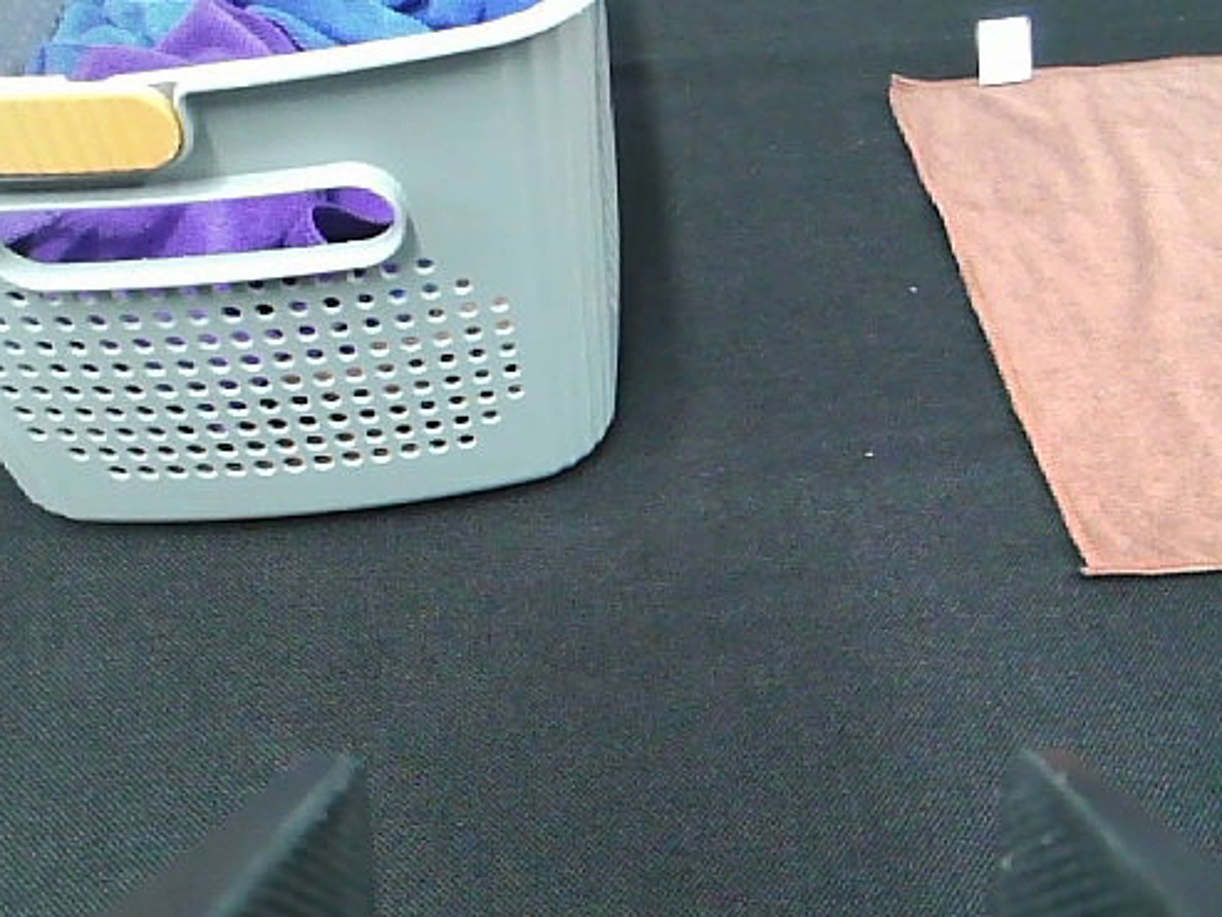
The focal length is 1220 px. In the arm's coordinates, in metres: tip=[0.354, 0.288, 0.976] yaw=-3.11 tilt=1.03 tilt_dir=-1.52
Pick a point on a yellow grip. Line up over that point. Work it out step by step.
Yellow grip: pixel (28, 135)
Going straight down, the gripper lands: below the picture
Error right in the picture ~ -0.171 m
Error up in the picture ~ 0.229 m
Picture right, in the arm's axes = (cos(yaw), sin(yaw)) = (cos(-3.11), sin(-3.11)) = (-1.000, -0.032)
Picture up, in the arm's axes = (-sin(yaw), cos(yaw)) = (0.032, -1.000)
Move = error right * picture right + error up * picture up = -0.171 * (-1.000, -0.032) + 0.229 * (0.032, -1.000) = (0.178, -0.224) m
New position = tip + move = (0.354, 0.288) + (0.178, -0.224) = (0.532, 0.064) m
Distance to move = sqrt(0.178**2 + (-0.224)**2) = 0.286 m
Lined up before the move (within 0.02 m)? 0.286 >= 0.02, so no
